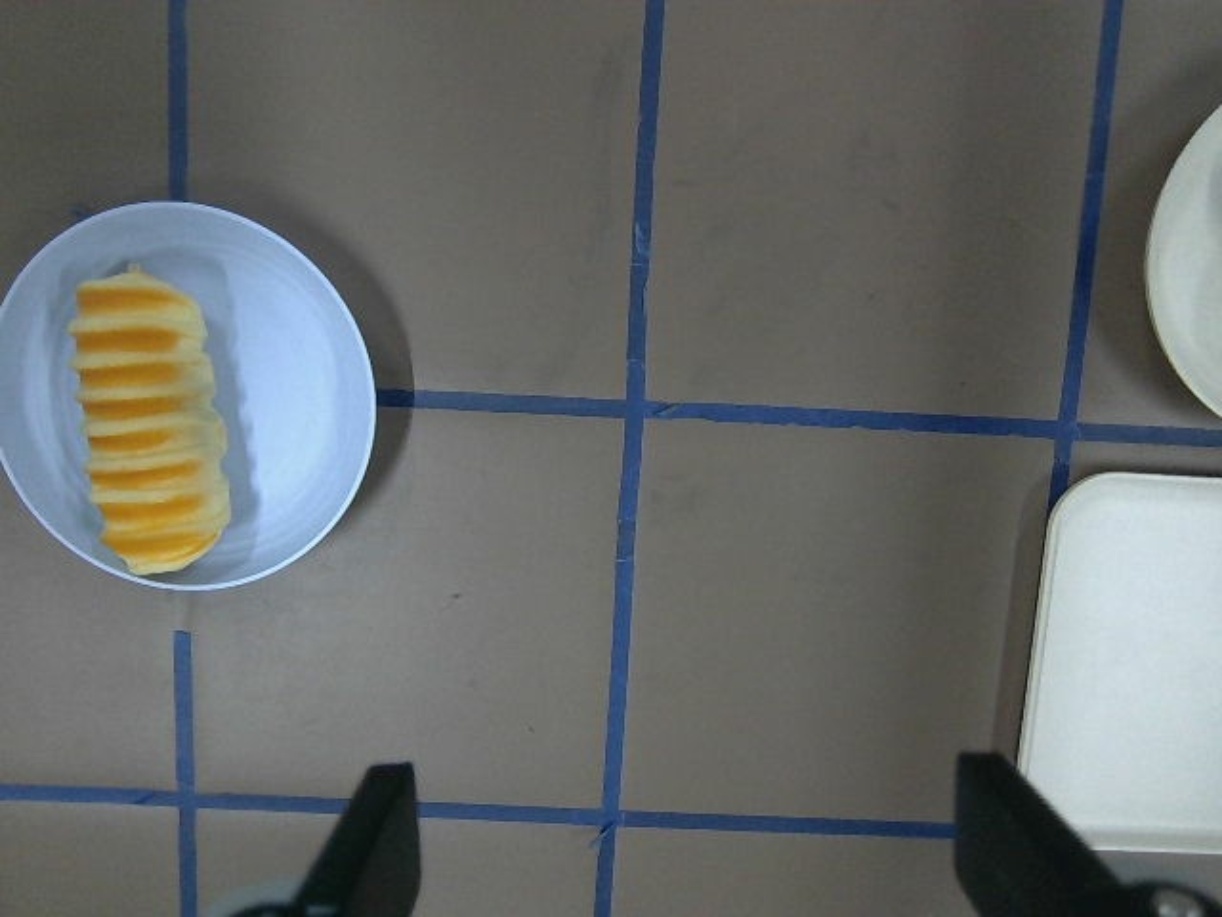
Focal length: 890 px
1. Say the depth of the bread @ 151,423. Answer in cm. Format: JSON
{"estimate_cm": 43.8}
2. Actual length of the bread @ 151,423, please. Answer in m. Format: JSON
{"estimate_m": 0.154}
